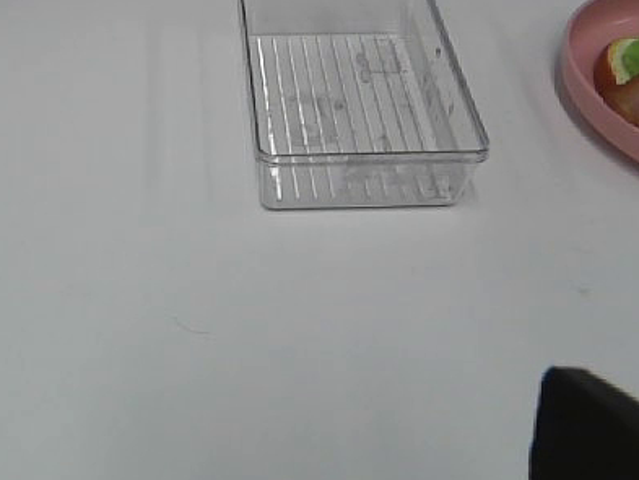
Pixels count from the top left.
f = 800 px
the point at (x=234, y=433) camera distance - 38.5 centimeters.
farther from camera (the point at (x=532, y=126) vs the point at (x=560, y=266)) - The point at (x=532, y=126).
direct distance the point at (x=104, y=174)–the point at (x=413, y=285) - 19.7 centimeters.
